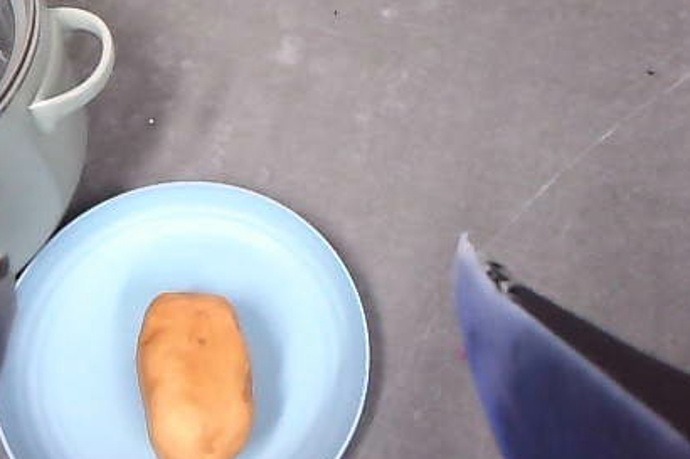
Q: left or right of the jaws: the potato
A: Should be left.
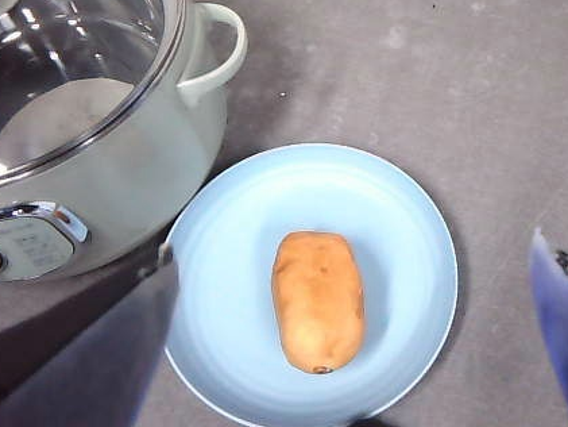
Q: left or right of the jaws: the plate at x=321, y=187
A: Should be left.
